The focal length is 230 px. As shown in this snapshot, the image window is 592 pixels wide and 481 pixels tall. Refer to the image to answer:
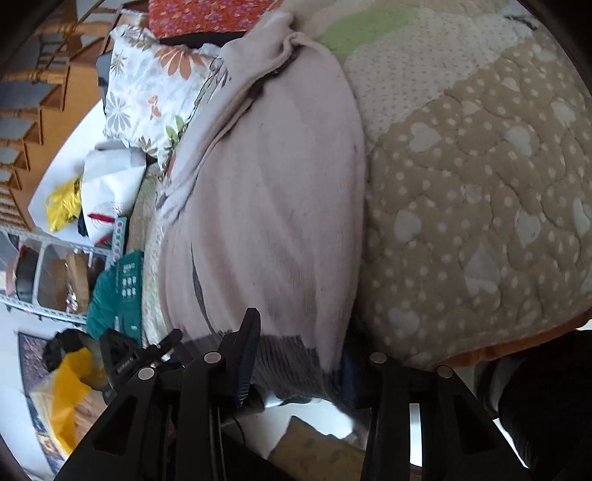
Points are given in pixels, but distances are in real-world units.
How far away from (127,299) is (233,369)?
0.772 m

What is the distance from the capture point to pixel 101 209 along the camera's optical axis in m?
0.694

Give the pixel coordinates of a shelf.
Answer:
[44,274]

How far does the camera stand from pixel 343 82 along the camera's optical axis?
10.0 cm

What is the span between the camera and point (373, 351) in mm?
85

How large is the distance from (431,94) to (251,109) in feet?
0.540

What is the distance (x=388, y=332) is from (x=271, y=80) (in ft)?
0.668

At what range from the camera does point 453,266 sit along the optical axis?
0.061m

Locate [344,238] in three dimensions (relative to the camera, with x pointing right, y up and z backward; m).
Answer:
(0.021, 0.007, -0.093)

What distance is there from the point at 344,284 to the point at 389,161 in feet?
0.179

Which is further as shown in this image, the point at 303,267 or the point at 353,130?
the point at 303,267

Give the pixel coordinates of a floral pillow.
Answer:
(148,89)

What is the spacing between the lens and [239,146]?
0.180 meters

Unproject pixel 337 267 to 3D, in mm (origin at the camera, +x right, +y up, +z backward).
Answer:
(19, -5, -94)

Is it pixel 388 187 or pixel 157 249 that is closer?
pixel 388 187

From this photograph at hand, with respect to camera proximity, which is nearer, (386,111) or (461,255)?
(461,255)

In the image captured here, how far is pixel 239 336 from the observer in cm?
9.2

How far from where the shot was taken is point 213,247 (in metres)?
0.189

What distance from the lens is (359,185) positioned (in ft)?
0.293
